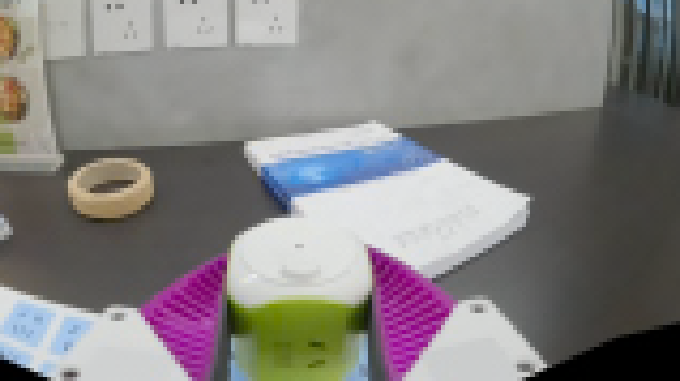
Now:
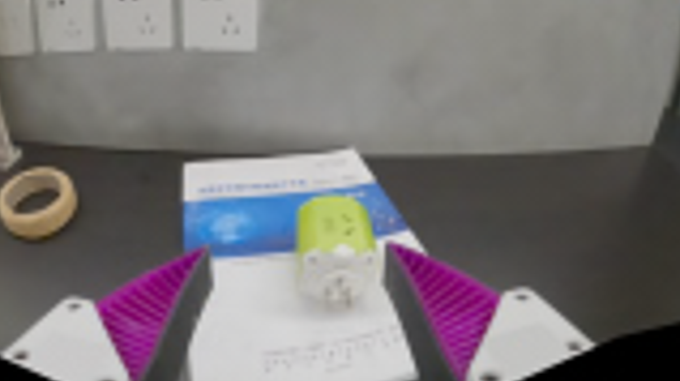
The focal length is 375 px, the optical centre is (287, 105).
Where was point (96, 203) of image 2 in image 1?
[169, 184]
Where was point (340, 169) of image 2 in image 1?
[372, 134]
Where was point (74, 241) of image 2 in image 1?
[167, 212]
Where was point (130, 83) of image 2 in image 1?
[184, 79]
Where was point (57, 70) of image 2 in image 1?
[108, 72]
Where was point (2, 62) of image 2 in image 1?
[49, 65]
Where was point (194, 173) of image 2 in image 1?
[257, 148]
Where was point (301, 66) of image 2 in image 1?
[330, 56]
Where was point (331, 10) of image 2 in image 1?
[351, 10]
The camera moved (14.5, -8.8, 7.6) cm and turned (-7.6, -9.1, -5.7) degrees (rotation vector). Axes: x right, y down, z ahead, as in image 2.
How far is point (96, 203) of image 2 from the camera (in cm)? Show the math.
Match in image 1: (169, 184)
Lens distortion: too large to triangulate
Estimated depth ~ 38.0 cm
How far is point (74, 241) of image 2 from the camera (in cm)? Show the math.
Match in image 1: (167, 212)
Lens distortion: too large to triangulate
Estimated depth ~ 32.0 cm
